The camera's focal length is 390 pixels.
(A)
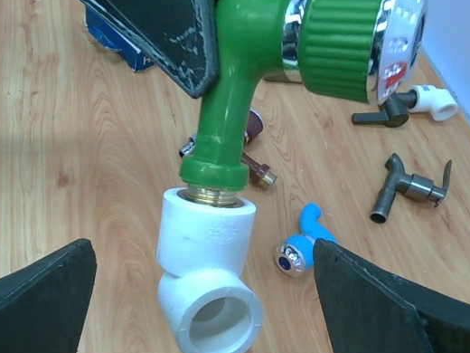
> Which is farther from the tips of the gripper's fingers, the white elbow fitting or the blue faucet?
The blue faucet
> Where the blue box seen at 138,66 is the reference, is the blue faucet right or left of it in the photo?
Right
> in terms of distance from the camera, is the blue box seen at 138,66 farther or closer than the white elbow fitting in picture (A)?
Farther
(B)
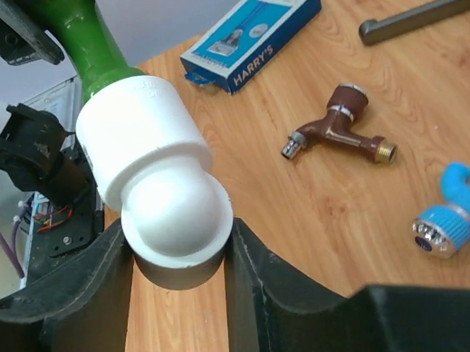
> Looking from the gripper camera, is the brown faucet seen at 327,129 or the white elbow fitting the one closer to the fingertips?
The white elbow fitting
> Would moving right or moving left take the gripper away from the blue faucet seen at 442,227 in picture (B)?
Left
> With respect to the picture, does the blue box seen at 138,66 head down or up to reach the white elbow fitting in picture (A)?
Down
